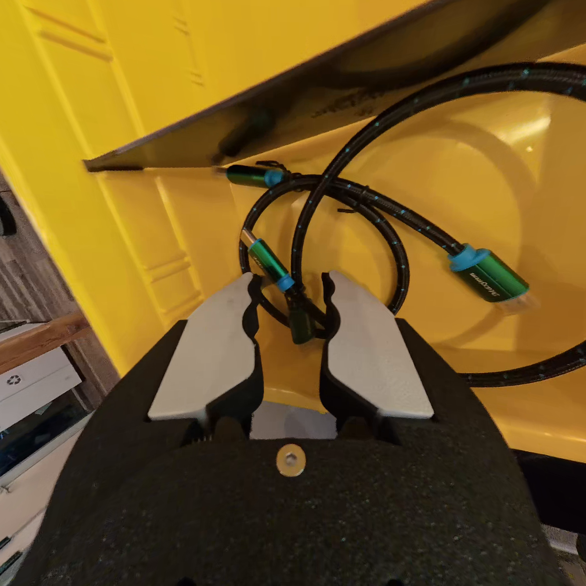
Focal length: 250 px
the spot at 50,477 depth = 2.33 meters
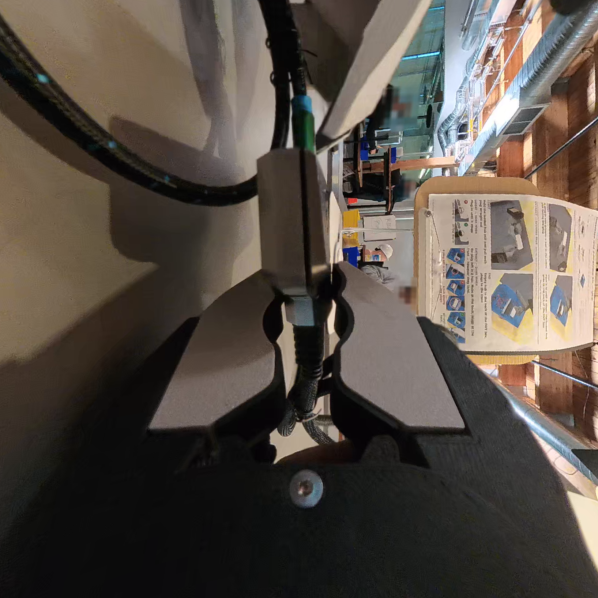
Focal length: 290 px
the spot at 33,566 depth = 0.05 meters
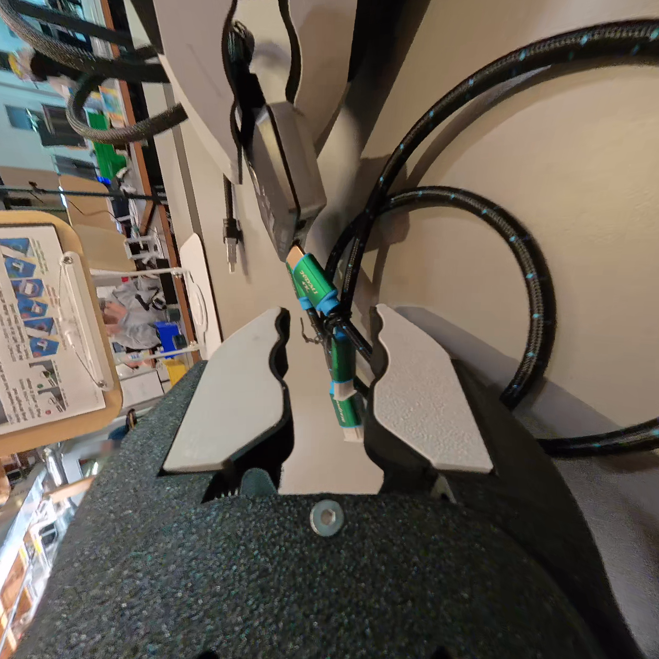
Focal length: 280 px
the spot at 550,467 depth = 0.06 meters
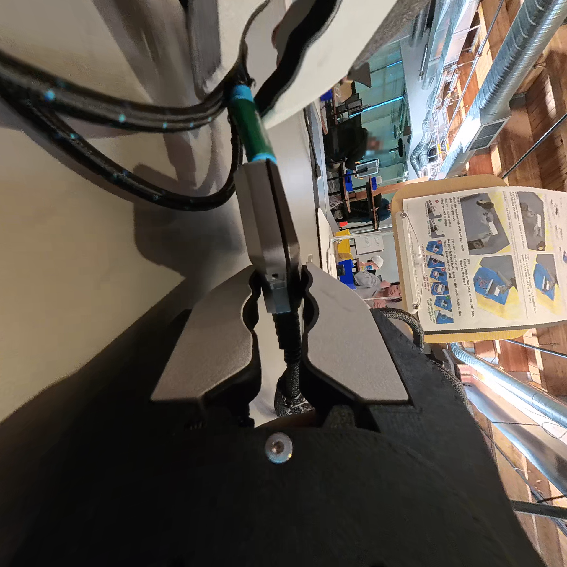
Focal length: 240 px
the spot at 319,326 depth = 0.09 meters
